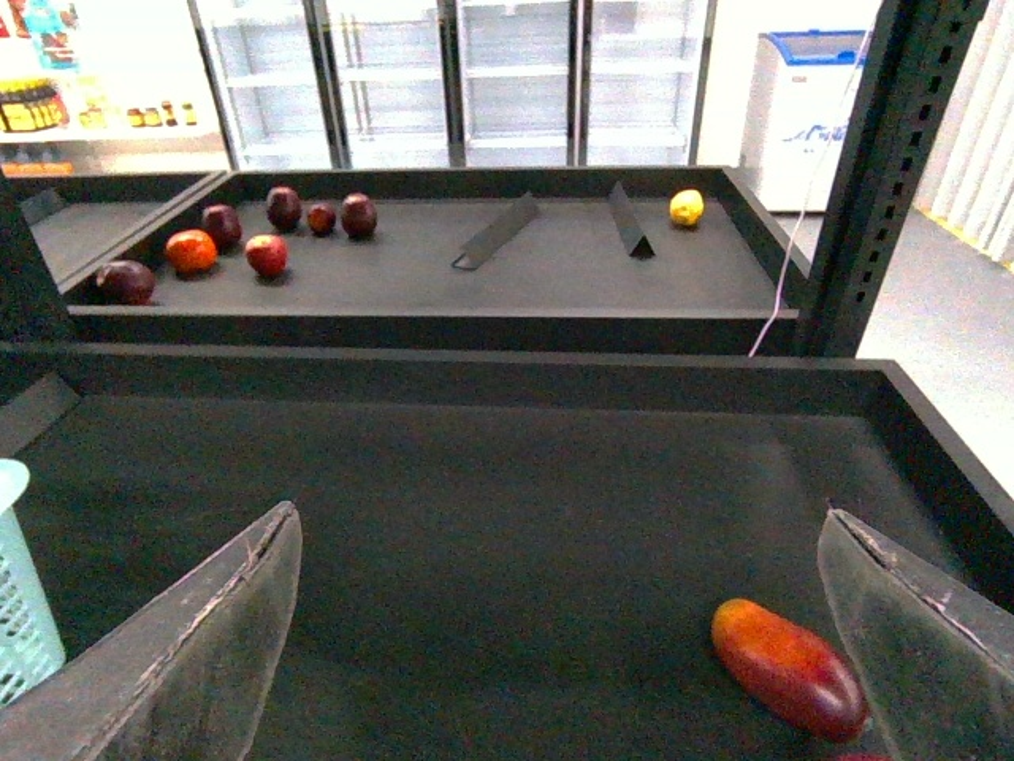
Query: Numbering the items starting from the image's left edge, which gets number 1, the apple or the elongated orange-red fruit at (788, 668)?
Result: The apple.
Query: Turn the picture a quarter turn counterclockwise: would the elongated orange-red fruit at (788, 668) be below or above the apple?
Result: Above.
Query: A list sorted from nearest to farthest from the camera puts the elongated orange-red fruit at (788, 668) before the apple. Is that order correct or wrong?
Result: Correct.
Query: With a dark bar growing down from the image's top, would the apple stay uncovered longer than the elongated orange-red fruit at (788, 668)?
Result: No.
